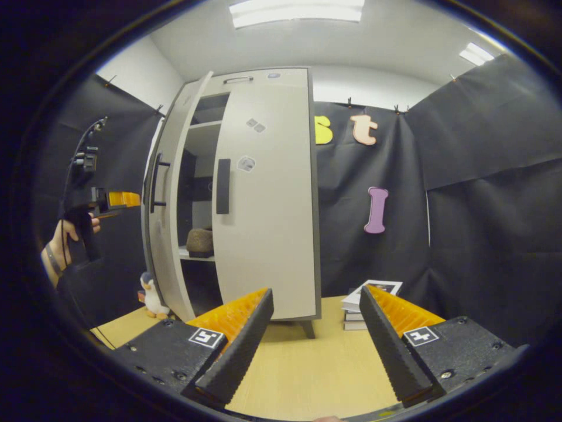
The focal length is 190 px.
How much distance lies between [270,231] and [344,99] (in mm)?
1258

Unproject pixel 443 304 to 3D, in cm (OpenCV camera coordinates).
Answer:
(86.7, 59.9, 60.5)

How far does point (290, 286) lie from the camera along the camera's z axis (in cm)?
46.4

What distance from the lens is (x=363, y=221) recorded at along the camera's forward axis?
3.088 feet

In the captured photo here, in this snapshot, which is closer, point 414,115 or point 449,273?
point 449,273

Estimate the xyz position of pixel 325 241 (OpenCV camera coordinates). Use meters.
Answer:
(0.232, 0.186, 0.962)

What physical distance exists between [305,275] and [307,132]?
0.454m

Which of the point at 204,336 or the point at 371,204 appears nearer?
the point at 204,336

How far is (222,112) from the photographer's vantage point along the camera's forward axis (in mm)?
642

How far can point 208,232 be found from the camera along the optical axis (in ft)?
1.558

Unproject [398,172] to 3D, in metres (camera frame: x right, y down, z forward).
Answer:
(0.693, -0.274, 0.935)

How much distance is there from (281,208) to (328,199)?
1.858ft

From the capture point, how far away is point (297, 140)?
0.492m

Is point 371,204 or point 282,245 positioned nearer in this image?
point 282,245

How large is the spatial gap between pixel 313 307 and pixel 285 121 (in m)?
0.621

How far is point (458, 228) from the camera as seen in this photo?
2.001ft

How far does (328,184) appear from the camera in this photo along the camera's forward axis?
0.987 m

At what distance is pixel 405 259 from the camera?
866mm

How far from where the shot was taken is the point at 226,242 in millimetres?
467

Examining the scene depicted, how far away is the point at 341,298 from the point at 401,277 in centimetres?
39.4

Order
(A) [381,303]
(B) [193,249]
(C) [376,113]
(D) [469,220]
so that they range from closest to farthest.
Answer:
1. (A) [381,303]
2. (B) [193,249]
3. (D) [469,220]
4. (C) [376,113]

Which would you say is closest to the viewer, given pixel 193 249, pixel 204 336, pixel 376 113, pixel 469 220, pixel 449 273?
pixel 204 336

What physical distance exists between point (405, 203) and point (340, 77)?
1331 mm
